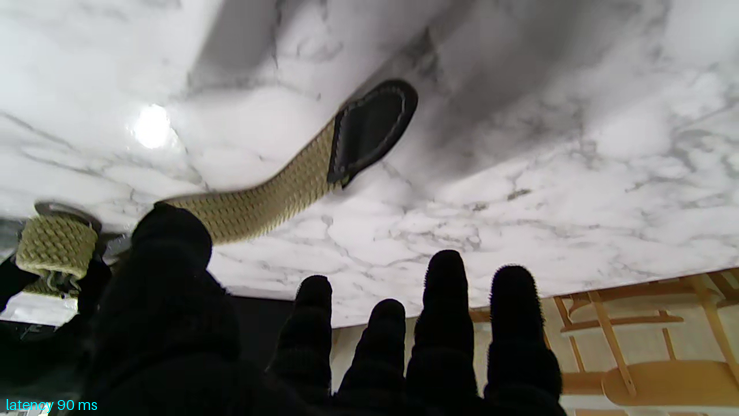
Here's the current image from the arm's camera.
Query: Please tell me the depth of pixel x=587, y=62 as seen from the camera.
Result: Roughly 10.8 centimetres
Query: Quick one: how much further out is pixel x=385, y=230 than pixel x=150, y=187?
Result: Roughly 5.0 centimetres
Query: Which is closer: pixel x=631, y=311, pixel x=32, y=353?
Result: Pixel x=32, y=353
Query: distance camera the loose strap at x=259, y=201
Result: Roughly 18.5 centimetres
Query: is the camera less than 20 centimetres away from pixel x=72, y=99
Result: Yes
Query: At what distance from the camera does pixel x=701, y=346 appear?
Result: Roughly 42.3 centimetres
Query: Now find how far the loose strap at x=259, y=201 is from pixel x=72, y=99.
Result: Roughly 9.0 centimetres
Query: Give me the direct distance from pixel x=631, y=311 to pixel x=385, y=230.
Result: Roughly 48.4 centimetres
